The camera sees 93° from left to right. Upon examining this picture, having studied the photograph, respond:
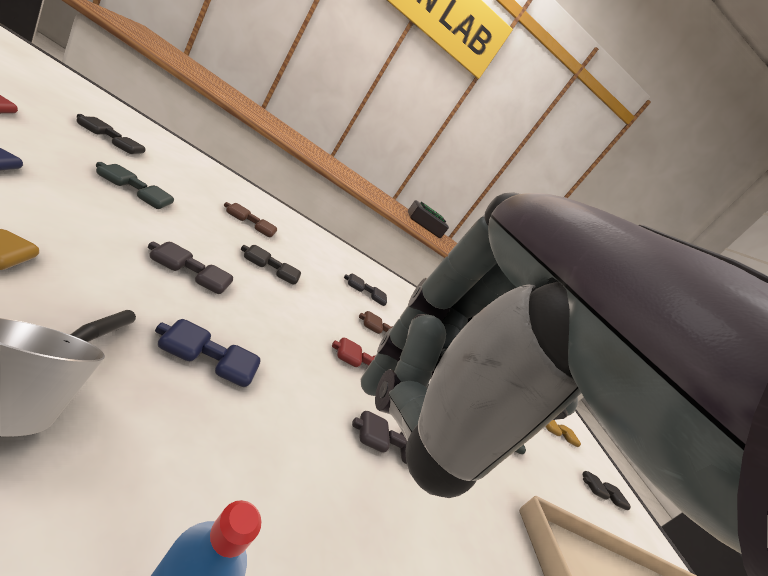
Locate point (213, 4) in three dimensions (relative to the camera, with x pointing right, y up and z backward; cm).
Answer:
(-165.8, 275.7, -352.1)

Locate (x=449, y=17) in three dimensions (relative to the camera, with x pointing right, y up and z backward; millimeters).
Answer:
(646, 2667, -3569)

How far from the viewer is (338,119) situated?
3973 millimetres

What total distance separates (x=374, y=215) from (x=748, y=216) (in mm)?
4835

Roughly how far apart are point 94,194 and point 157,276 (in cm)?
26.6

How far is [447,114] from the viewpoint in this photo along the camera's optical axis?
398.9cm

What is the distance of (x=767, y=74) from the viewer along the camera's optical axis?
13.488 ft

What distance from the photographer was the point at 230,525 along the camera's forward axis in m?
0.21

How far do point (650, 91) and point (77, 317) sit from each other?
5529 millimetres

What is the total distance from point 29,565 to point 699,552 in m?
2.77

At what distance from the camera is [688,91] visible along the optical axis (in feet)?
13.63

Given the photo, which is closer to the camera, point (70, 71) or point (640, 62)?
point (70, 71)

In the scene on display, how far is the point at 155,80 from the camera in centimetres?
243.7

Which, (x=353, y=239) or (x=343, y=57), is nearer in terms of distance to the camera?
(x=353, y=239)

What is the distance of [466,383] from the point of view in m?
0.09

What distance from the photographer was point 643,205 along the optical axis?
468.6 cm

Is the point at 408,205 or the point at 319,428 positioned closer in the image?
the point at 319,428

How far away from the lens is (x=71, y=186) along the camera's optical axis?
0.72 metres

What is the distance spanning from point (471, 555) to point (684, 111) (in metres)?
5.57

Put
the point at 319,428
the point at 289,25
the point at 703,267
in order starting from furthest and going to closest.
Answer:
1. the point at 289,25
2. the point at 319,428
3. the point at 703,267

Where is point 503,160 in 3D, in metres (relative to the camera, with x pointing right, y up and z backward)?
(1.389, 1.482, -4.207)

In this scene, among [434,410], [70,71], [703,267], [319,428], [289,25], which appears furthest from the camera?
[289,25]

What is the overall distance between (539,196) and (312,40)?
440.6cm
